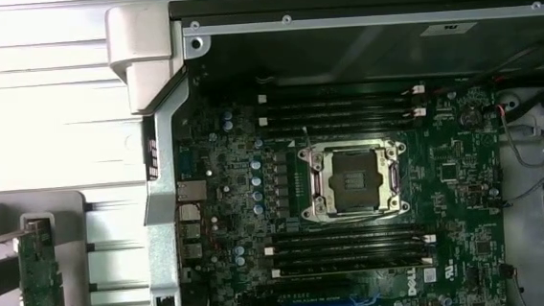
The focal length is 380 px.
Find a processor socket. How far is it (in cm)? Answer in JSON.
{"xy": [353, 173], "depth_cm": 35.0}
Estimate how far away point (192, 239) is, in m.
0.34
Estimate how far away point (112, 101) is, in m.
0.37
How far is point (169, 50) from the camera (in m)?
0.20
